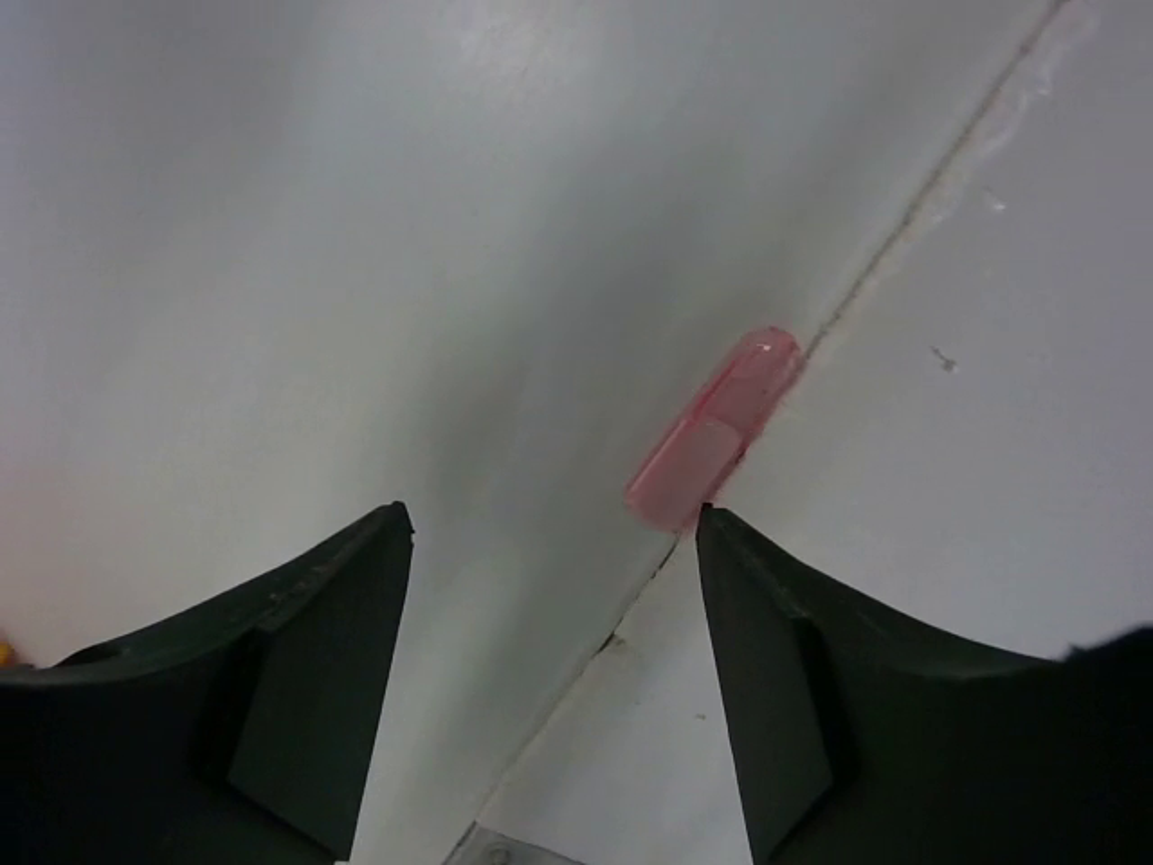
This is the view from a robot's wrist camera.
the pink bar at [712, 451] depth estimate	25.3cm.
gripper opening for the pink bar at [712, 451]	2.7cm.
